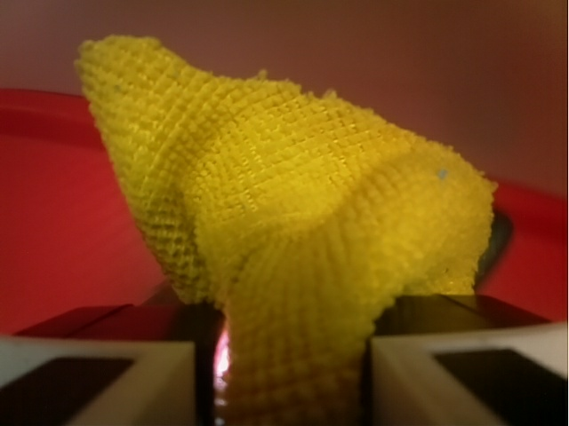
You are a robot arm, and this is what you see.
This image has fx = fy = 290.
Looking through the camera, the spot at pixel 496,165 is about 13.1 cm away.
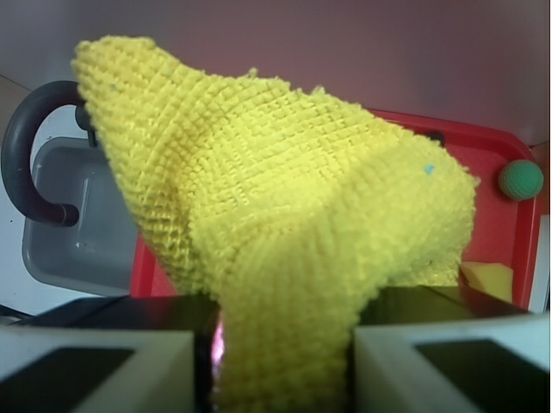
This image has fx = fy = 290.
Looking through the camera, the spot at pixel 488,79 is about 21.1 cm away.
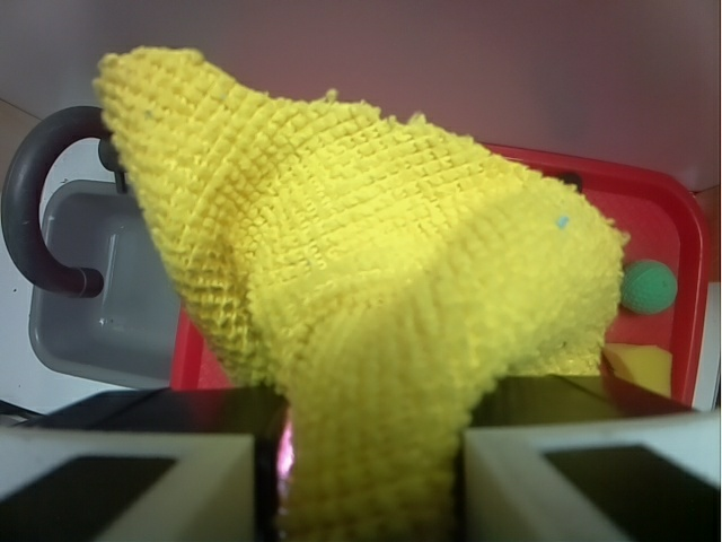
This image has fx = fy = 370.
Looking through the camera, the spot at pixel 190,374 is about 30.1 cm away.
